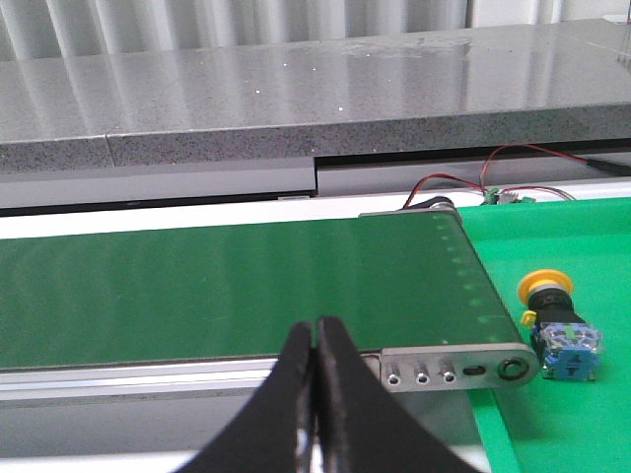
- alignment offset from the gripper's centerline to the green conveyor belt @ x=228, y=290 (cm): left by 5.8; down by 7.8
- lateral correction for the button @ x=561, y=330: right
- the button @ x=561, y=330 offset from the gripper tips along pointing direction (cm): 17.6
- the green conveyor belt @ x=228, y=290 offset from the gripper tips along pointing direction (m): 0.179
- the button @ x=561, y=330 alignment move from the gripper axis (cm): right by 15.7; down by 10.4
